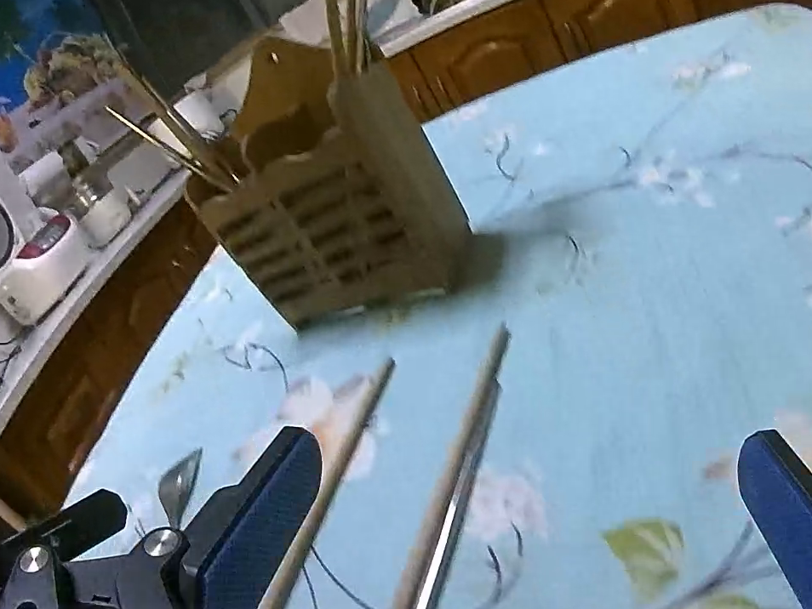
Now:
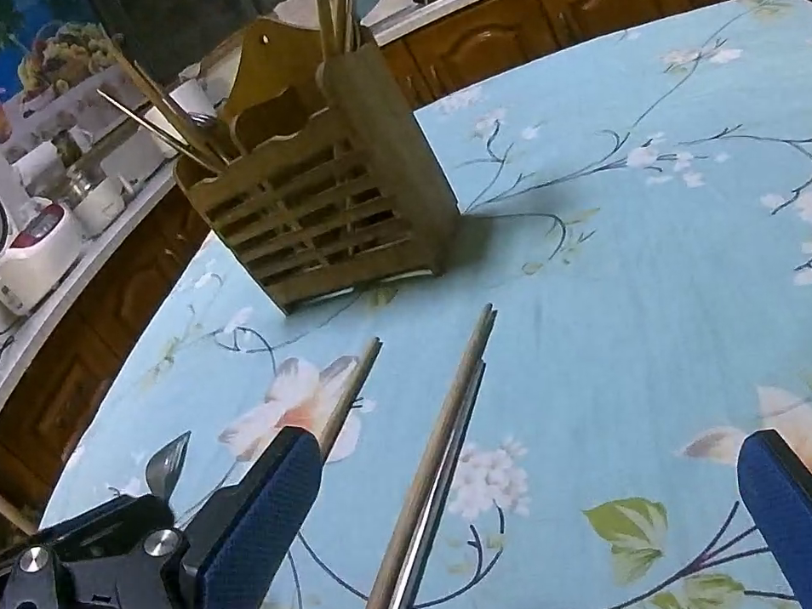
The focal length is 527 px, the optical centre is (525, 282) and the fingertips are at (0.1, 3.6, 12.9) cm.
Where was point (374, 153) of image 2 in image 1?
[386, 175]
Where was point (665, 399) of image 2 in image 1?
[681, 421]
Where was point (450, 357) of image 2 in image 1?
[465, 378]
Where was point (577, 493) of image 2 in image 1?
[595, 517]
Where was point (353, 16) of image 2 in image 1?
[363, 35]
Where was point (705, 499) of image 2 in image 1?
[721, 522]
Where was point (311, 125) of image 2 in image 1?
[322, 147]
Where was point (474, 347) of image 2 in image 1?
[488, 368]
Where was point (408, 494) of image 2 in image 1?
[425, 515]
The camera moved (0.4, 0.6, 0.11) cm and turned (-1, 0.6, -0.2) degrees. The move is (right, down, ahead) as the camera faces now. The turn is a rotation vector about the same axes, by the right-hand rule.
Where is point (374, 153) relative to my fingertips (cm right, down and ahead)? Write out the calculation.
Match in image 1: (386, 175)
Lens distortion: too large to triangulate
Depth ≈ 26.3 cm
Right of the camera ≈ -8.0 cm
Down from the camera ≈ -6.8 cm
Offset = (right, down, depth) - fingertips = (-8.0, -6.8, 26.3) - (0.1, 3.6, 12.9) = (-8.1, -10.4, 13.4) cm
If I closed now, would that point be between the fingertips? no
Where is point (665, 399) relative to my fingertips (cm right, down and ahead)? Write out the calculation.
Match in image 1: (681, 421)
Lens distortion: too large to triangulate
Depth ≈ 18.0 cm
Right of the camera ≈ 5.0 cm
Down from the camera ≈ 4.2 cm
Offset = (right, down, depth) - fingertips = (5.0, 4.2, 18.0) - (0.1, 3.6, 12.9) = (4.9, 0.6, 5.1) cm
If I closed now, would that point be between the fingertips? no
